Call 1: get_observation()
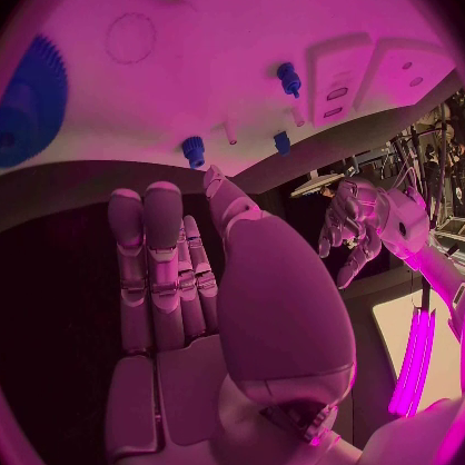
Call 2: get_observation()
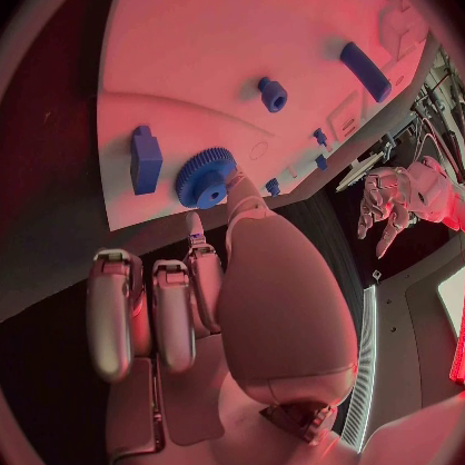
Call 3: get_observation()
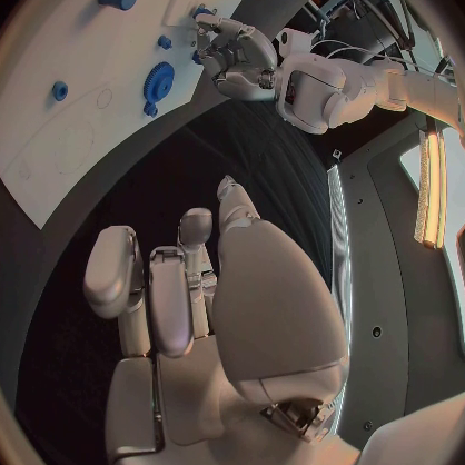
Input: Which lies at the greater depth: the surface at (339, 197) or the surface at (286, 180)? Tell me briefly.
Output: The surface at (339, 197), it's more distant.
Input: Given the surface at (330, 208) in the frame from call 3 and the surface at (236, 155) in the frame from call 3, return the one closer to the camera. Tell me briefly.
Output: I'd say the surface at (236, 155) in the frame from call 3.
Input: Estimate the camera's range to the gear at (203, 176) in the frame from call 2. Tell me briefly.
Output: The camera is 12.3 cm from the gear at (203, 176) in the frame from call 2.
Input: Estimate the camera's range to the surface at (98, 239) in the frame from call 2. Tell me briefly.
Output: I'd estimate 11.9 cm.
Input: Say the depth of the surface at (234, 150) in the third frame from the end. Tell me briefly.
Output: 19.5 cm.
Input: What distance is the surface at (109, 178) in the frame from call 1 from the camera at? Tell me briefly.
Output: About 13.2 cm from the camera.
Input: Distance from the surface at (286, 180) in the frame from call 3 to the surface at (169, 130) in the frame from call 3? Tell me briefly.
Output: About 106.2 cm, straight-line.
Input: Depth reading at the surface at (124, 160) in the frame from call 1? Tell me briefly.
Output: The camera is 11.4 cm from the surface at (124, 160) in the frame from call 1.
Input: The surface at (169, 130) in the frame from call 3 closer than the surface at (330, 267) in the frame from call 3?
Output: yes
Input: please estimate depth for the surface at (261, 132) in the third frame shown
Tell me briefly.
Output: The camera is 122.0 cm from the surface at (261, 132) in the third frame shown.
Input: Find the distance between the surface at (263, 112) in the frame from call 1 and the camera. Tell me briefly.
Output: I'd say 13.2 cm.
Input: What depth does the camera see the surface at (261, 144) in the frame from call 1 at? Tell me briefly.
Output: 20.3 cm or so.
